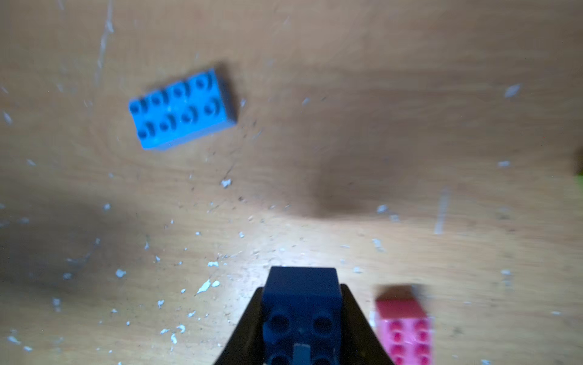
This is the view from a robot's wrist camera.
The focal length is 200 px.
**Guess how far the spot at pixel (x=52, y=52) is from the lens. (Unit: cm) No need to be exact. Spell it out.**
sixteen centimetres

**Straight-line distance, the spot at pixel (x=444, y=160) to the spot at pixel (x=416, y=269)? (Unit: cm) No need to be exact. Spell it out.**
eight centimetres

**Work out how far the spot at pixel (x=228, y=156) is from the camera's viewpoint. (Unit: cm) No need to be exact. Spell it out.**
sixteen centimetres

**Are the camera and the spot at pixel (x=444, y=160) separated by more than 7 centimetres? Yes or no?**
yes

**Can you tell how far the spot at pixel (x=264, y=169) is from the camera? (Unit: cm) No need to be exact. Spell it out.**
sixteen centimetres

**Quick sanity check: the spot at pixel (x=234, y=283) more than 30 centimetres out from the camera? Yes or no?**
no

